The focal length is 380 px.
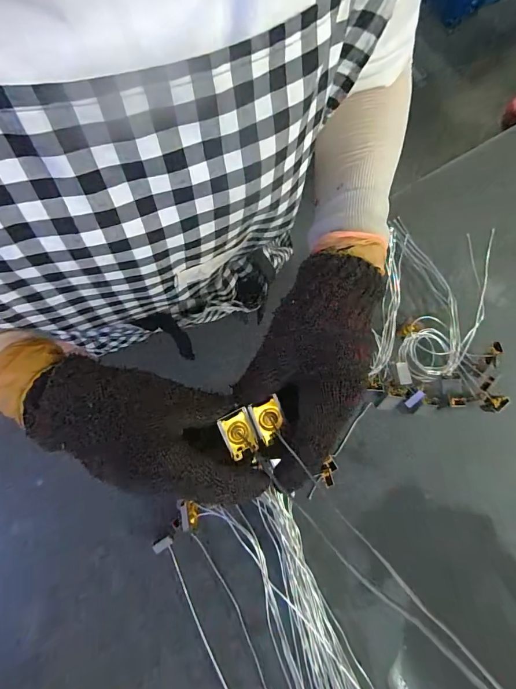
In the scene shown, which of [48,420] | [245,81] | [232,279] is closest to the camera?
[245,81]

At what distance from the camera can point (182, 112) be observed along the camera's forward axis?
0.167 meters

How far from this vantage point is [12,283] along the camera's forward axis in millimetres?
209

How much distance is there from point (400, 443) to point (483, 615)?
0.791 feet

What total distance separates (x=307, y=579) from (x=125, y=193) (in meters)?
0.495

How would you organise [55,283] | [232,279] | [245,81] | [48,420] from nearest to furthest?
[245,81] < [55,283] < [48,420] < [232,279]

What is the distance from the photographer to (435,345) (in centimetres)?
57.6

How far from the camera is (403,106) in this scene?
1.043 feet

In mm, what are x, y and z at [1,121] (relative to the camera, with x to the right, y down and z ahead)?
(-100, -86, 146)

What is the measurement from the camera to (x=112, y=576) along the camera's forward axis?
51.0 cm

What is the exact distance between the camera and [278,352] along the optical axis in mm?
274

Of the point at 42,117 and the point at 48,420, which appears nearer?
the point at 42,117

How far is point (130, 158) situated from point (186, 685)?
0.606 metres

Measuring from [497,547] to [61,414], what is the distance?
1.988 feet

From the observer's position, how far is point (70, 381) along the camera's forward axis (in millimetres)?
252

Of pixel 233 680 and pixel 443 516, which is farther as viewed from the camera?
pixel 443 516

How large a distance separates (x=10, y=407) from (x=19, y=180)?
0.160 metres

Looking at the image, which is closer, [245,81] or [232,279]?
[245,81]

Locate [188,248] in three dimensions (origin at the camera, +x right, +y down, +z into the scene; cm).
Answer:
(-4.3, -6.0, 23.4)

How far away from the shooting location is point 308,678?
1.531 feet

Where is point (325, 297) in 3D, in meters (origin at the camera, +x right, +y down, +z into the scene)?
(0.046, -0.032, 0.256)

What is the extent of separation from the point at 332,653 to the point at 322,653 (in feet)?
0.040

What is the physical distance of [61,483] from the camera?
54.0cm
